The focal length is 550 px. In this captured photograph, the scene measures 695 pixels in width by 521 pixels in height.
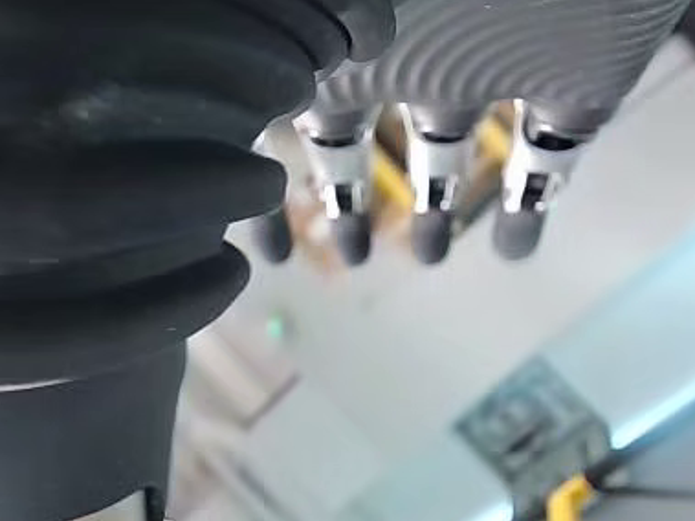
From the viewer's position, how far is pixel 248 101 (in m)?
0.08

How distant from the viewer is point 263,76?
2.99 inches

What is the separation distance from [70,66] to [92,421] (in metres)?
0.05

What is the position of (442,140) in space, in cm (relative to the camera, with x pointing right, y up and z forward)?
(2.8, 3.5, 16.7)

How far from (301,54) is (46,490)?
0.07m

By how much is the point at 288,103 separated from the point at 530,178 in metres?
0.14

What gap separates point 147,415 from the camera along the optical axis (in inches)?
3.29

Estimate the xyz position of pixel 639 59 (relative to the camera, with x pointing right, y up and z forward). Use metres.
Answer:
(0.078, 0.053, 0.152)

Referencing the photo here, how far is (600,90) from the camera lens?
0.523 ft

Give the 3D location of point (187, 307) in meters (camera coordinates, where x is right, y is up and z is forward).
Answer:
(-0.023, -0.007, 0.080)

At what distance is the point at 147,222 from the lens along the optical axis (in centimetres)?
6.4

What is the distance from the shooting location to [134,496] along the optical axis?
0.08 metres

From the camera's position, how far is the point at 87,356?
0.07 meters

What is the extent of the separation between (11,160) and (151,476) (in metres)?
0.05

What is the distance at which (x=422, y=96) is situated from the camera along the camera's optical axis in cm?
15.3

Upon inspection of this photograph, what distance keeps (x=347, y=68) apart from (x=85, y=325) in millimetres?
97

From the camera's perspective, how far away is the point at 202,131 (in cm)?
7.1
